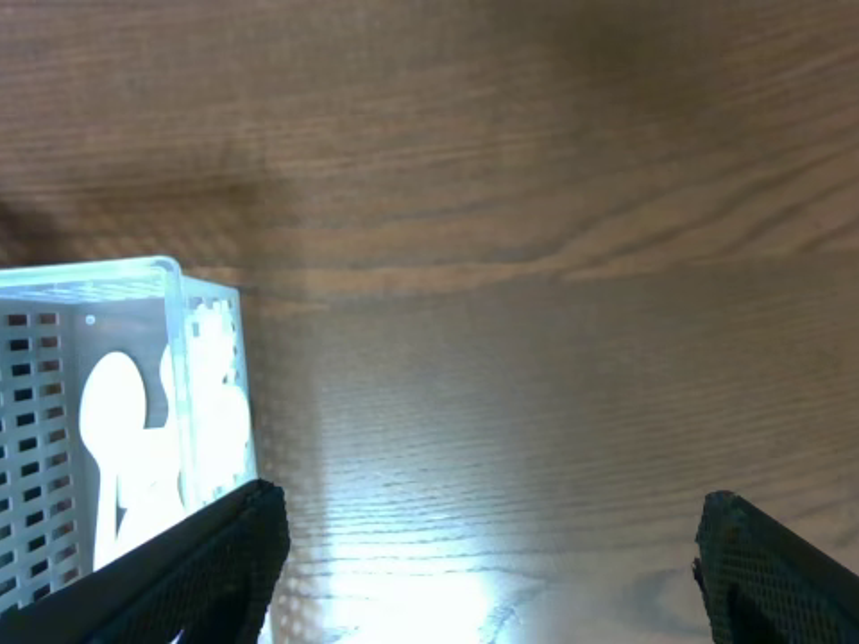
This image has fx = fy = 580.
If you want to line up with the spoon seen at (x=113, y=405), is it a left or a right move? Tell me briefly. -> Left.
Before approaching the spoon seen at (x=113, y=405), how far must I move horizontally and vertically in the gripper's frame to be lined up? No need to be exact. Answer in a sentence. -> The gripper should go 22 cm to the left and 12 cm down.
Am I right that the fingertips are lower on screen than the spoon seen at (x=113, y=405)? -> Yes.
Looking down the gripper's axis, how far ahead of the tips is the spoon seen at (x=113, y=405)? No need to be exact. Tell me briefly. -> It's 22 cm.
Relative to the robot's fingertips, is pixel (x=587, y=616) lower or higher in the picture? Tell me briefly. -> In the picture, pixel (x=587, y=616) appears lower than the robot's fingertips.
